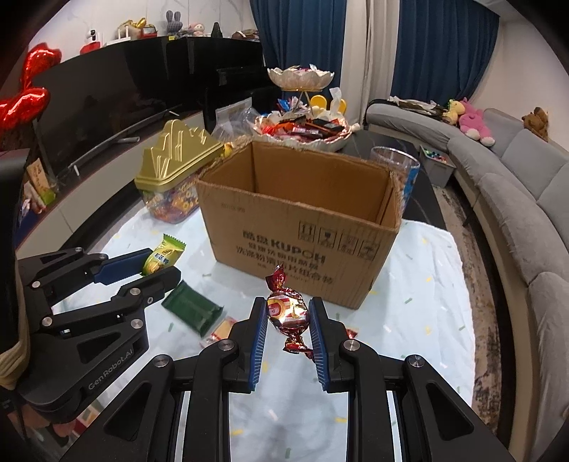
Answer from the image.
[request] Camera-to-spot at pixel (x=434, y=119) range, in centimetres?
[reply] 143.5 cm
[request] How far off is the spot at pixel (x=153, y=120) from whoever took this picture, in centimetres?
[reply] 127.1 cm
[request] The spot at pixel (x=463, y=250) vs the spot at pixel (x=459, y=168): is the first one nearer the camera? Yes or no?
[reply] yes
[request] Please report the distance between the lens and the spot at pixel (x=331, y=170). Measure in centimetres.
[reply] 31.4 cm
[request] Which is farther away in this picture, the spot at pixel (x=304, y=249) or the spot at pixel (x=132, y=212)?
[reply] the spot at pixel (x=132, y=212)
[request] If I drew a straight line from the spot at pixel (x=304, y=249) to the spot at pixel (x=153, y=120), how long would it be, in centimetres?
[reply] 178.3 cm
